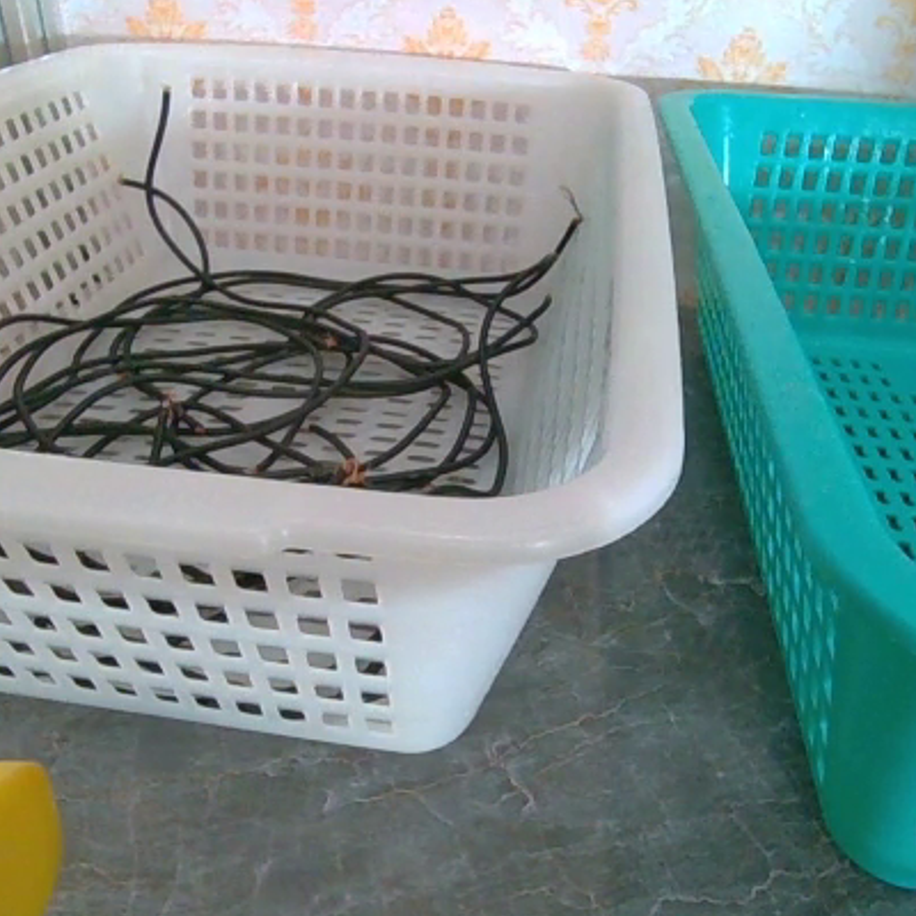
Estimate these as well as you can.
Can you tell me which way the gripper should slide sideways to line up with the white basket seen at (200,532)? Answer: Left.
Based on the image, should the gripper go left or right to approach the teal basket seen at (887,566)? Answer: Right.
